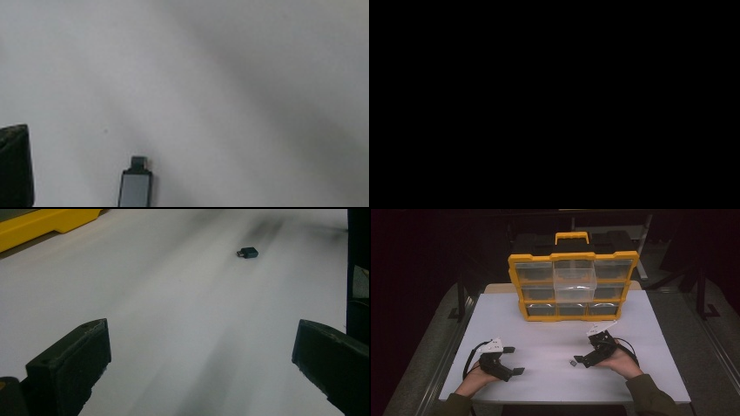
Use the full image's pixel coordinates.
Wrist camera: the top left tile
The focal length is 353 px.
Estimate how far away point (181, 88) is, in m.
0.19
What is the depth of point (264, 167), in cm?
17.0
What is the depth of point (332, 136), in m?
0.17
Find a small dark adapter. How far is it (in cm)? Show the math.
Position in the image: (136, 188)
Edges: (119, 182), (151, 184)
Apparent size = sqrt((151 - 119)^2 + (184 - 182)^2) = 32 px
Real size: about 1.5 cm
Distance from the camera = focal length * real size / apparent size = 353 * 1.5 / 32 = 16.5 cm
